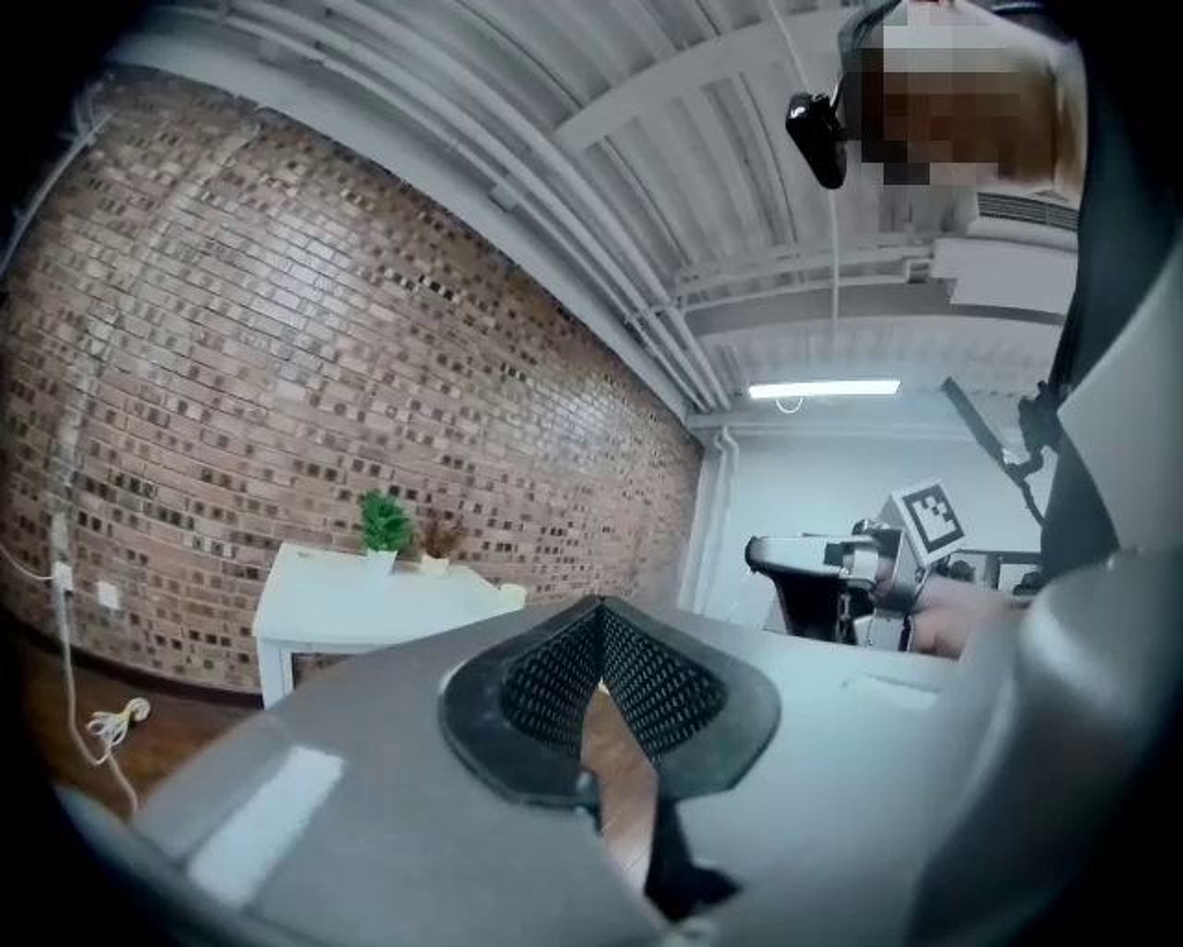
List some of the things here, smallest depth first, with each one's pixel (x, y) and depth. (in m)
green potted plant: [387, 531], 0.818 m
pale yellow object: [514, 596], 0.862 m
brown potted plant: [440, 537], 0.963 m

